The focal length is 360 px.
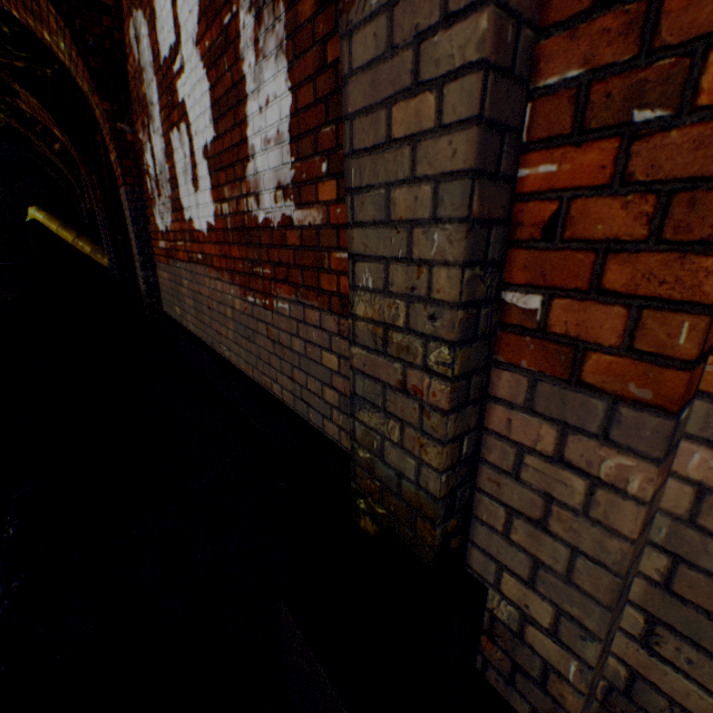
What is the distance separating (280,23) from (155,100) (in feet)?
8.33

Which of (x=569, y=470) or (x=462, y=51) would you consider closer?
(x=462, y=51)

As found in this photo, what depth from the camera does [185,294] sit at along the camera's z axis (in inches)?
149

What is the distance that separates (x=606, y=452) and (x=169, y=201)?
409 cm

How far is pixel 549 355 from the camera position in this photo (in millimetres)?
770

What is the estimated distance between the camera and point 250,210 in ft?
6.86

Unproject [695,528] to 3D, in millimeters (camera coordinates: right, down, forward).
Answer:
(715, 363, 751)

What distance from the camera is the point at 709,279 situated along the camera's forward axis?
55cm

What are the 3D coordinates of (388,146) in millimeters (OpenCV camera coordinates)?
(80, -526, 893)

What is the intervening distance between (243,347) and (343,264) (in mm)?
1435

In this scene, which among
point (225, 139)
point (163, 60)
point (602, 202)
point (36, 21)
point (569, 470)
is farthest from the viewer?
point (36, 21)

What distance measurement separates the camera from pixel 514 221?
777 millimetres

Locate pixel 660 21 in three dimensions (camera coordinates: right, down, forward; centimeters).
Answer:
(46, -51, 54)

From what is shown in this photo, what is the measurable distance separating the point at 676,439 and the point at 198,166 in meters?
3.11

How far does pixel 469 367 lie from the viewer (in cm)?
93

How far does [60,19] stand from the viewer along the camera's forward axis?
3.46 metres

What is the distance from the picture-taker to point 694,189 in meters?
0.55

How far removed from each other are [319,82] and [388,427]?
132cm

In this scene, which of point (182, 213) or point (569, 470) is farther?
point (182, 213)

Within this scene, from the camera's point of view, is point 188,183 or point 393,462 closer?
point 393,462

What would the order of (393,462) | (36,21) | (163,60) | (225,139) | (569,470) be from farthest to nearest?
(36,21)
(163,60)
(225,139)
(393,462)
(569,470)

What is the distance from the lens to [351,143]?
997mm

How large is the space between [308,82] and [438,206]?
41.1 inches
